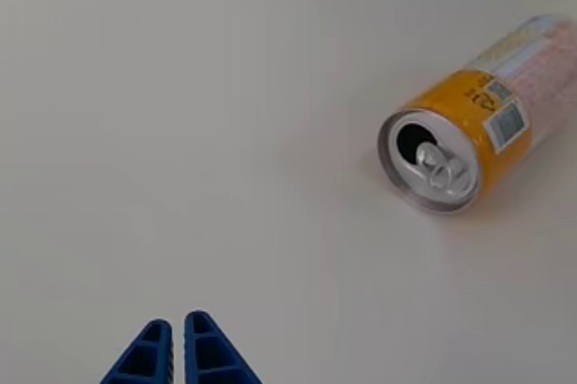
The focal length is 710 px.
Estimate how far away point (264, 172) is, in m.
0.35
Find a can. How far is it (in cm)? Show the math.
Pixel: (451, 144)
Edge pixels: (464, 70), (528, 155)
Span in pixels = √((528 - 464)² + (155 - 70)²) = 106 px
Real span ≈ 4.8 cm
Distance from the camera = focal length × real span / span in pixels = 710 × 4.8 / 106 = 32.2 cm
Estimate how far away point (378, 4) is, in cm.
48.5
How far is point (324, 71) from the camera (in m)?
0.42
